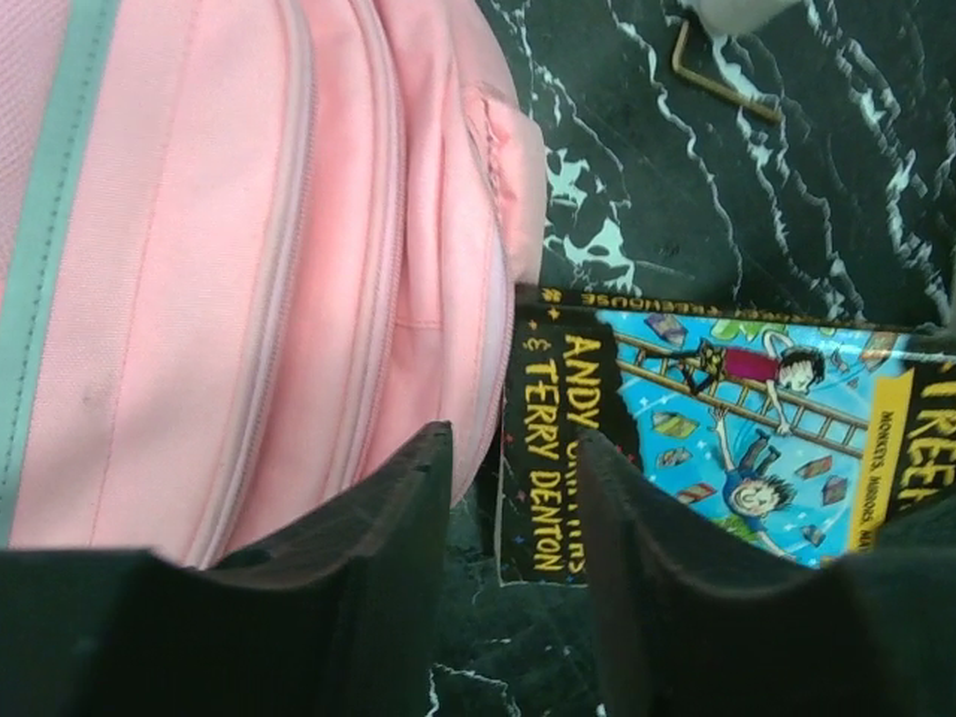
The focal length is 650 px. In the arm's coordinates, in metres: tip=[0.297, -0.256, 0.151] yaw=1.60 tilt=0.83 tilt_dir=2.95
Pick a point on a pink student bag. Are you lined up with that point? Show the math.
Pink student bag: pixel (223, 185)
Spot straight below the gripper: (475, 411)
Gap right in the picture ≈ -0.069 m
Gap up in the picture ≈ 0.065 m
Picture right, in the arm's axes = (cos(yaw), sin(yaw)) = (cos(1.60), sin(1.60)) = (-0.029, 1.000)
Picture up, in the arm's axes = (-sin(yaw), cos(yaw)) = (-1.000, -0.029)
Move = gap right × picture right + gap up × picture up = -0.069 × (-0.029, 1.000) + 0.065 × (-1.000, -0.029) = (-0.063, -0.071) m
Target = tip + move = (0.297, -0.256) + (-0.063, -0.071) = (0.234, -0.327) m
Distance to move = √((-0.063)² + (-0.071)²) = 0.095 m
Lined up (within 0.02 m)? 0.095 ≥ 0.02, so no
